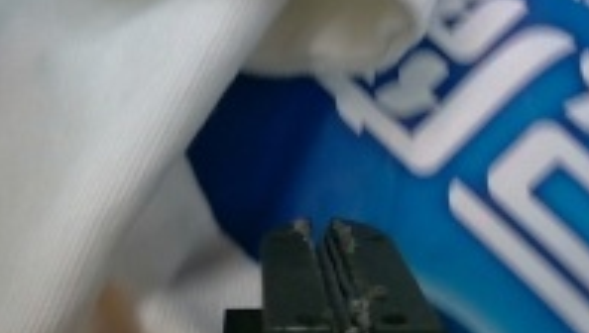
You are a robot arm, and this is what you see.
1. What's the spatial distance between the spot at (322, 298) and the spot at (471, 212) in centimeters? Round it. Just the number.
4
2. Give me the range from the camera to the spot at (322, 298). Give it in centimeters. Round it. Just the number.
8
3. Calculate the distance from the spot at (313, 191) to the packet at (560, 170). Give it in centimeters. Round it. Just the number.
4
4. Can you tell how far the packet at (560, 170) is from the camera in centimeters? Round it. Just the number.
11
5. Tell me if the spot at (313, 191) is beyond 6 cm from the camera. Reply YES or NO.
YES.
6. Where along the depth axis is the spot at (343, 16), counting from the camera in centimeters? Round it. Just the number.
12
